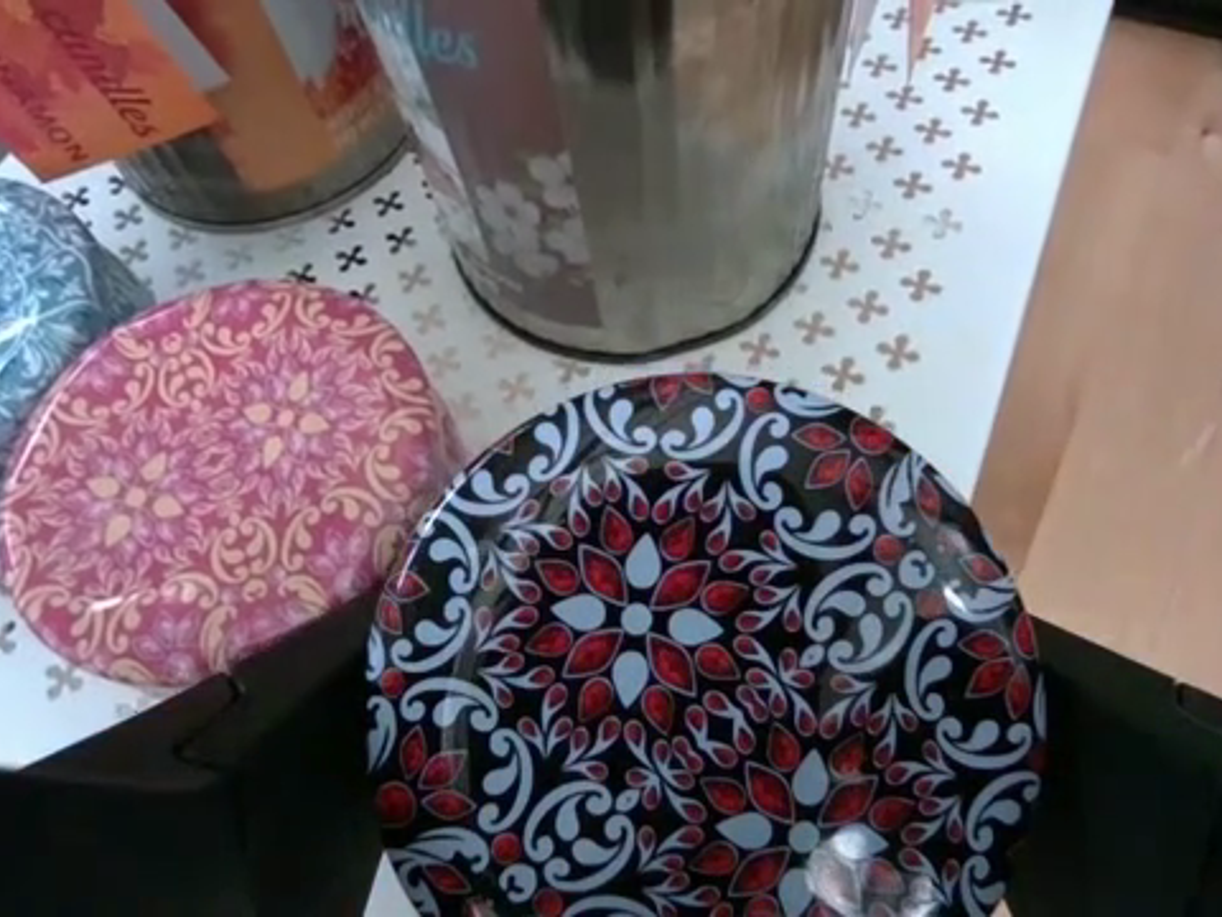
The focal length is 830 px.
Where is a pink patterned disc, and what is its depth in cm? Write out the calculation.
Pixel: (220, 480)
Opposite edges: (8, 590), (419, 360)
Apparent size = sqrt((419 - 8)^2 + (590 - 360)^2) = 471 px
Real size: about 6.2 cm
Distance = focal length * real size / apparent size = 830 * 6.2 / 471 = 10.9 cm
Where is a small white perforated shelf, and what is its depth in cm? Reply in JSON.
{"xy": [930, 189], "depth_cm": 16.9}
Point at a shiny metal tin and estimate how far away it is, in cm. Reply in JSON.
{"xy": [647, 154], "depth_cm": 11.4}
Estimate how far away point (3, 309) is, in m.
0.125
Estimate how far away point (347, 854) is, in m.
0.080
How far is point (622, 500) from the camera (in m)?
0.071
